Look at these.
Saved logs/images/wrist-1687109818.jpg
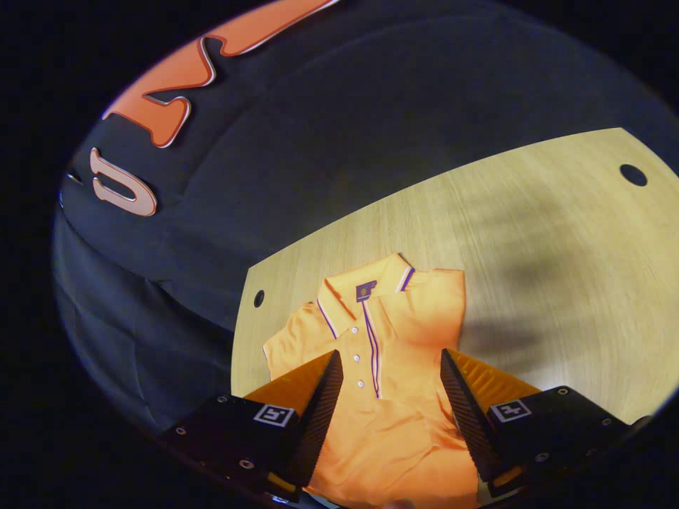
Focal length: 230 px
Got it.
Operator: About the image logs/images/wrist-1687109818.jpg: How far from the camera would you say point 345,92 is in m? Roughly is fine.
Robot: 0.21 m
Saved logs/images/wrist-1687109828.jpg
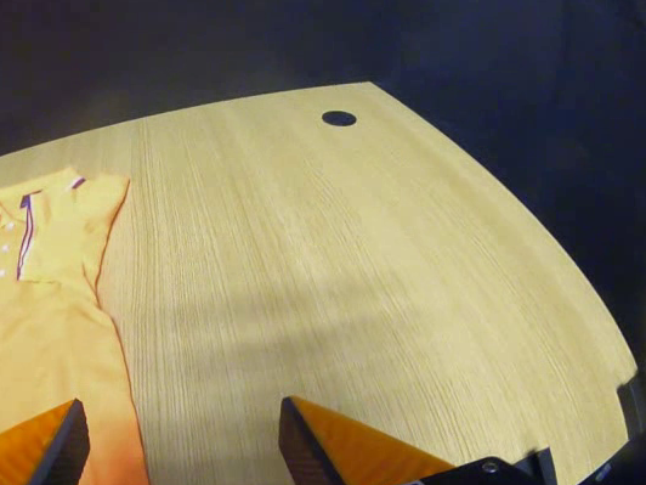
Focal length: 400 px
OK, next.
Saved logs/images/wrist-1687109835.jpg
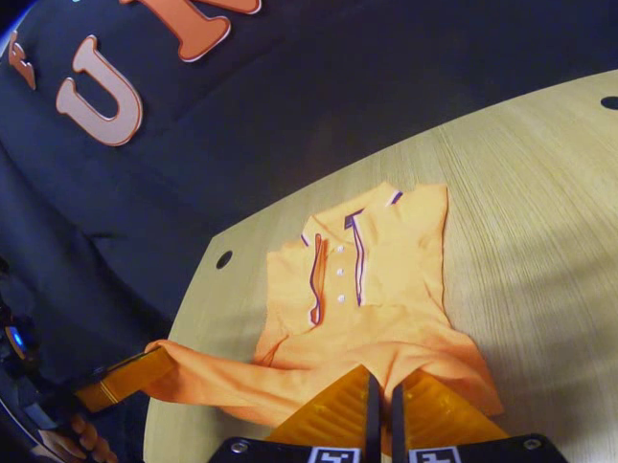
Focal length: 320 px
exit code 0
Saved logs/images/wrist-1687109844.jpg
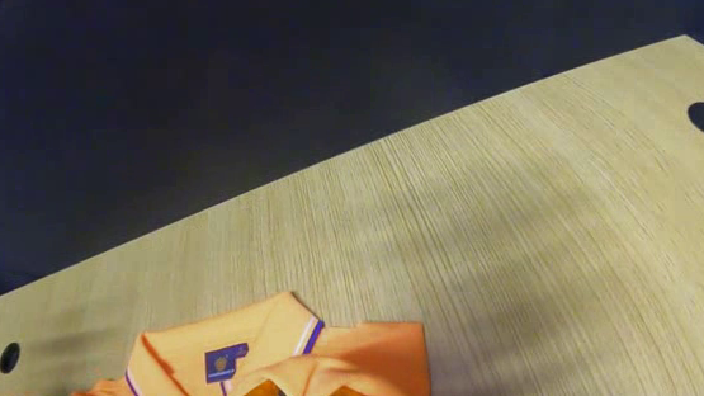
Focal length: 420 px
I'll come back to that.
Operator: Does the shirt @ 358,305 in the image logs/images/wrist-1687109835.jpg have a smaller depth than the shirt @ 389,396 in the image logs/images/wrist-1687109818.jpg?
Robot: No
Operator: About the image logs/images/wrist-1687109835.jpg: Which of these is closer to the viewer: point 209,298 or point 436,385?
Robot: Point 436,385
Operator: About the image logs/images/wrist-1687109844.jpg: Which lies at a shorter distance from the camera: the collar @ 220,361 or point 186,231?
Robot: The collar @ 220,361
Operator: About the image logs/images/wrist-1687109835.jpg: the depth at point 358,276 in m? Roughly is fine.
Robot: 0.35 m
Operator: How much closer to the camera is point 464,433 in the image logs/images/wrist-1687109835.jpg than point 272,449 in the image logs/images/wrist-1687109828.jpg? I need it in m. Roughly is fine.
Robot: 0.16 m
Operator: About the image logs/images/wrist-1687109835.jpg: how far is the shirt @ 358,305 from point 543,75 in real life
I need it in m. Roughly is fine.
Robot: 0.56 m
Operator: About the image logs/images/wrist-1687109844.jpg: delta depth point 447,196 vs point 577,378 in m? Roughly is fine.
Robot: 0.13 m
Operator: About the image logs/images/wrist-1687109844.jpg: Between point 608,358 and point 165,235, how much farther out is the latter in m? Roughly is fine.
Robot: 0.21 m
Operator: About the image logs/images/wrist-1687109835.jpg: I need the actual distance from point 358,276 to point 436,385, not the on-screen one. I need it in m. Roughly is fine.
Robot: 0.24 m
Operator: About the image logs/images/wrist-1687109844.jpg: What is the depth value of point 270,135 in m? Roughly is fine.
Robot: 0.35 m
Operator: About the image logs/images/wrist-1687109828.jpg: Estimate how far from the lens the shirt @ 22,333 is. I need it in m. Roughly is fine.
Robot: 0.26 m
